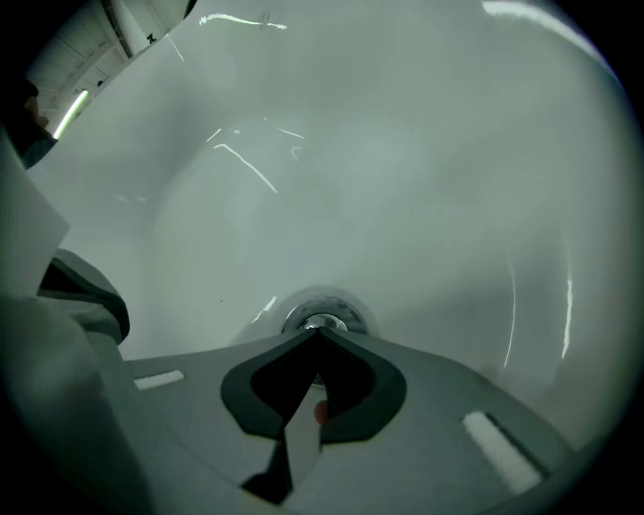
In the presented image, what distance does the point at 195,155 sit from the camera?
0.332 meters

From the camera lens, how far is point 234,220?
0.666 ft

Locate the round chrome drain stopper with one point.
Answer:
(320,323)

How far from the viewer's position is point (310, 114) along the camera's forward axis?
0.174 meters

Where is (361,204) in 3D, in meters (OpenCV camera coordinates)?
(0.040, -0.051, 0.144)

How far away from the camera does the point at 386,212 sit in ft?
0.451

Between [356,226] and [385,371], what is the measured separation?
4.69 inches

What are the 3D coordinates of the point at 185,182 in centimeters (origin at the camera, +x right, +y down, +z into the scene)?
(-36.4, -19.7, 30.7)

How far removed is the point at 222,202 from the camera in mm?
223

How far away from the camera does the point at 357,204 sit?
5.73 inches

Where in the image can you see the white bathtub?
(403, 181)

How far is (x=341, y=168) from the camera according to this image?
15.6 centimetres

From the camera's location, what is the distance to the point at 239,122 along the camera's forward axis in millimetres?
274

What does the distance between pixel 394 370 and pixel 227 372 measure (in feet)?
0.235
